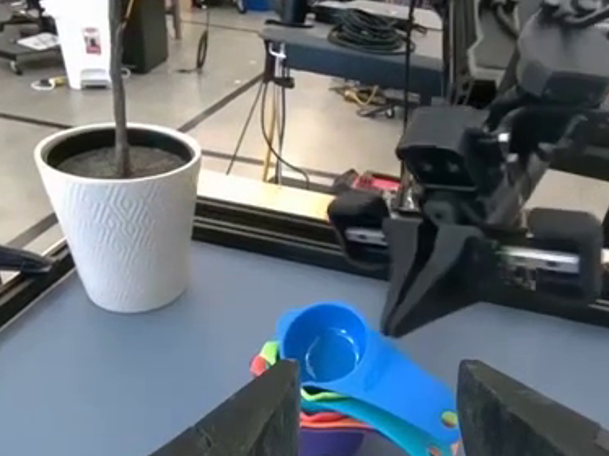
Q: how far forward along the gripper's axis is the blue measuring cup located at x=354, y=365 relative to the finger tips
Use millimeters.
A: about 223mm
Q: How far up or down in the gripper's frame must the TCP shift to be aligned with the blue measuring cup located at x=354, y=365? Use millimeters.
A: 114mm down
